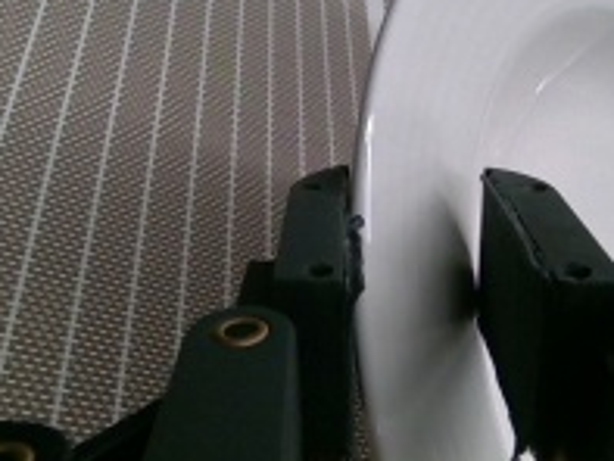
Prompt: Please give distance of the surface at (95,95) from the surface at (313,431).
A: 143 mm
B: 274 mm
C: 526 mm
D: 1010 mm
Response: A

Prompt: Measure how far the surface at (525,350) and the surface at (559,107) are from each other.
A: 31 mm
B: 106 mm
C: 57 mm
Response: B

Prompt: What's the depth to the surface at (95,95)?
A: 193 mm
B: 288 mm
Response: A

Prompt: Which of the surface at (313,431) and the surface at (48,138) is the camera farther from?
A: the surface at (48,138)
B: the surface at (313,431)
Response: A

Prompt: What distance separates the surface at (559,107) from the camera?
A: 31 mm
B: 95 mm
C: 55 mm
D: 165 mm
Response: D

